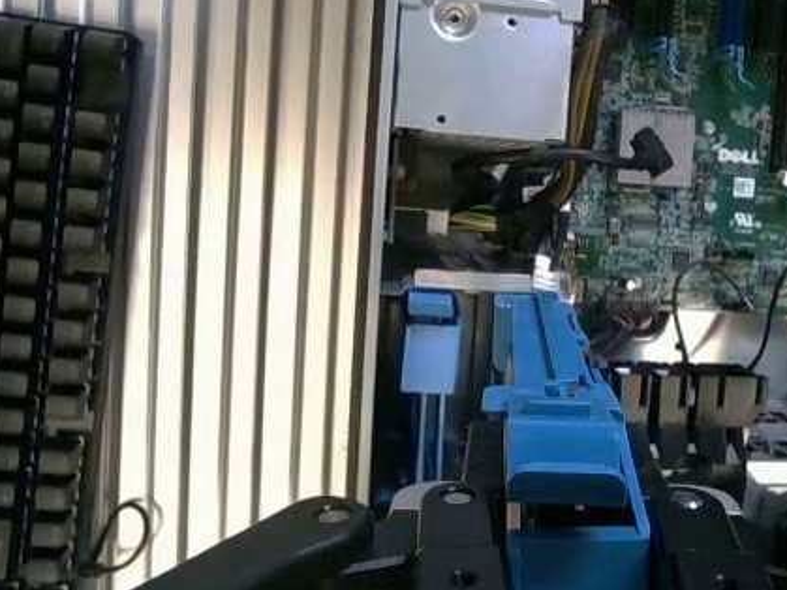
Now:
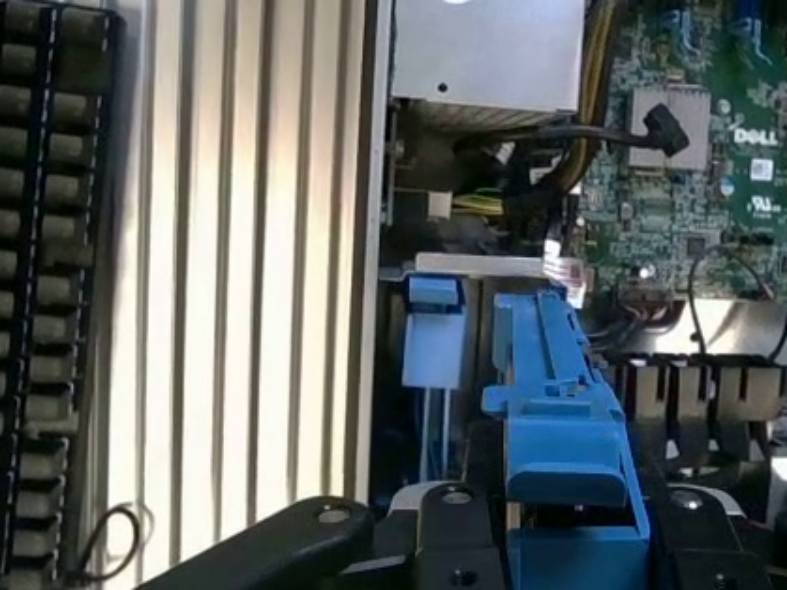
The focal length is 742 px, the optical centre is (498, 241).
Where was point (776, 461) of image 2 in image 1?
[751, 465]
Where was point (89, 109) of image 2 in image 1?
[108, 126]
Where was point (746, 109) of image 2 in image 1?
[730, 130]
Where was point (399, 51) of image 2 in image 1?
[401, 85]
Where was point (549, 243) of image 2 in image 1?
[540, 258]
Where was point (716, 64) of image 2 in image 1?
[701, 88]
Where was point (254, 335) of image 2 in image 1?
[260, 340]
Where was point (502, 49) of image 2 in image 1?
[496, 84]
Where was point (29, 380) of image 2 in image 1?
[48, 381]
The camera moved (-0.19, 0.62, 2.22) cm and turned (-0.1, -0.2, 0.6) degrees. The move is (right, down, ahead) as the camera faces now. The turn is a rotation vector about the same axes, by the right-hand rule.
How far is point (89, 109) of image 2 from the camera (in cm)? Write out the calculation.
Same point in image 1: (108, 126)
Lens distortion: small
Without the rotation = (108, 126) rotated by (0.1, 0.2, -0.6) degrees = (110, 129)
Shift in x = 110 - 89 = 21 px
Pixels from centre = 110 - 498 = -388 px
Depth = (focal length * move right - pixels from centre * move ahead) / shift = (742 * (-0.19) - (-388) * 2.22) / 21 = (-140.98 - (-861.36)) / 21 = 720.38 / 21 = 34.3 cm
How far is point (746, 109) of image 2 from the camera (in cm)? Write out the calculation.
Same point in image 1: (730, 130)
Lens distortion: small
Without the rotation = (730, 130) rotated by (0.1, 0.2, -0.6) degrees = (732, 126)
Shift in y = 126 - 109 = 17 px
Pixels from centre = 126 - 241 = -115 px
Depth = (focal length * move down - pixels from centre * move ahead) / shift = (742 * 0.62 - (-115) * 2.22) / 17 = (460.04 - (-255.3)) / 17 = 715.34 / 17 = 42.1 cm
